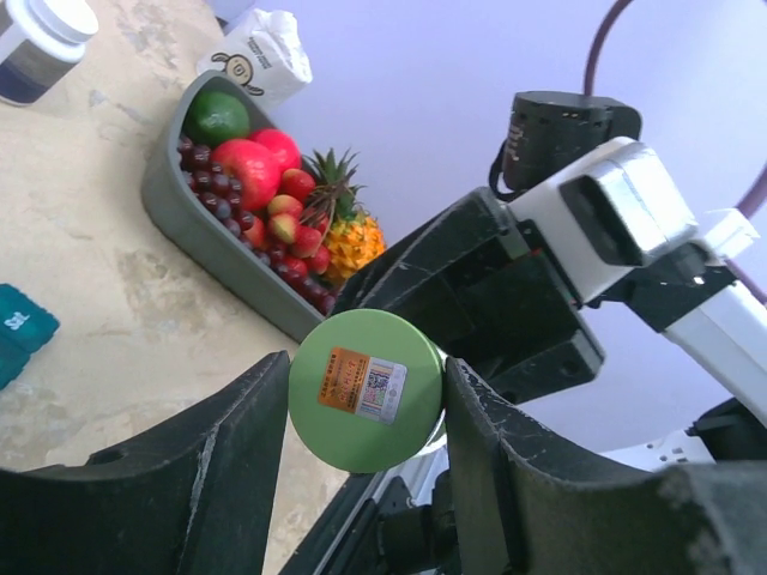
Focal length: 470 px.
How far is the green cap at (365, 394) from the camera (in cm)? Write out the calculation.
Actual span ≈ 4.9 cm
Endpoints: (365, 309), (365, 472)
Span in pixels = 472 - 309 = 163 px
Depth = focal length · actual span / span in pixels = 470 · 4.9 / 163 = 14.1 cm
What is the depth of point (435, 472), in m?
0.72
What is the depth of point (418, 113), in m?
0.72
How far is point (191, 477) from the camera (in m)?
0.07
